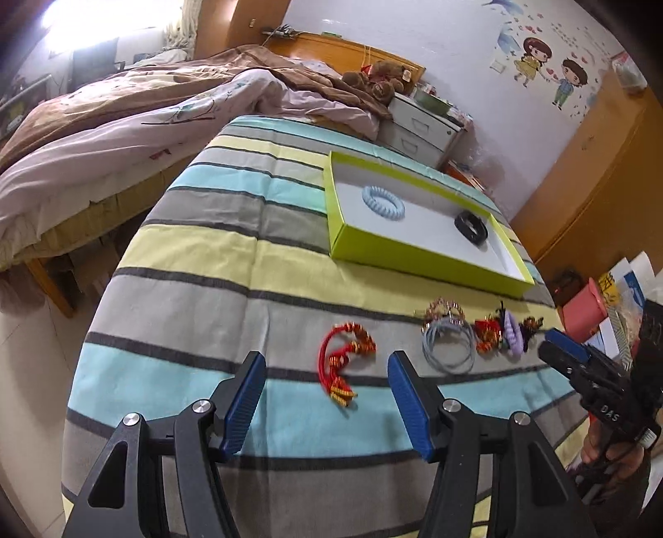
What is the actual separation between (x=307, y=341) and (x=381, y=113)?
1.342 metres

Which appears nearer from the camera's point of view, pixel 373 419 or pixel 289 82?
pixel 373 419

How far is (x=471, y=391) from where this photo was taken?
169 millimetres

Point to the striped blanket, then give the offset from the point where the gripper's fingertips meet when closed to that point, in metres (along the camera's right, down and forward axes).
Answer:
(257, 265), offset (-0.050, -0.052, 0.043)

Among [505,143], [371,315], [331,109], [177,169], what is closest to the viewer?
[371,315]

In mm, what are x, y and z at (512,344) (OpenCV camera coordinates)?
(181, 54, 199)

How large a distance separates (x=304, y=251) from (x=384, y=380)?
112 millimetres

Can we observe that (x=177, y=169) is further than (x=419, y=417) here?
Yes

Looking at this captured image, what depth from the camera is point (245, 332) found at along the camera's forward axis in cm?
14.3

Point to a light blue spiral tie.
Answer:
[383, 201]

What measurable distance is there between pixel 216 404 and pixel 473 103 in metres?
1.900

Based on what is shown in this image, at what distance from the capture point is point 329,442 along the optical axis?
12.0 centimetres

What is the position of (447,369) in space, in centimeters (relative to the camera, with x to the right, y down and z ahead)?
(9.2, 6.2, 17.5)

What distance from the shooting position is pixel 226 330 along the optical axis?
0.456 feet

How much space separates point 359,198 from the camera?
0.276m

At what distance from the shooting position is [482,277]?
0.764 ft

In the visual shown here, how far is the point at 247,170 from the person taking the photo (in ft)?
0.789

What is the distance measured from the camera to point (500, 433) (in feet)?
0.200

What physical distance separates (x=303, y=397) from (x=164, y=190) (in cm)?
64.7
